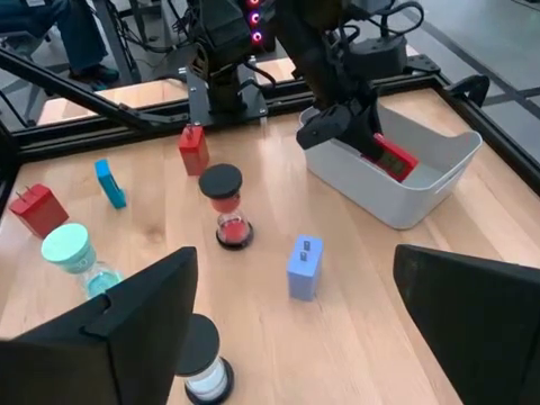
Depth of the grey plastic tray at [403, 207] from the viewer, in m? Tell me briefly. 0.416 m from the camera.
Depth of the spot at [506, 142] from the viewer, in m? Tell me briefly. 0.520 m from the camera.
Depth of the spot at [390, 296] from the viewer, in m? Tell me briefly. 0.394 m from the camera.
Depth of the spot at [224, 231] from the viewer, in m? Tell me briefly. 0.437 m from the camera.
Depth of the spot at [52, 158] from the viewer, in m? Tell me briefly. 0.592 m from the camera.
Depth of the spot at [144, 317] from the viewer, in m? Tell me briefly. 0.072 m from the camera.
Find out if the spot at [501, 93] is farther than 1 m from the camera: yes
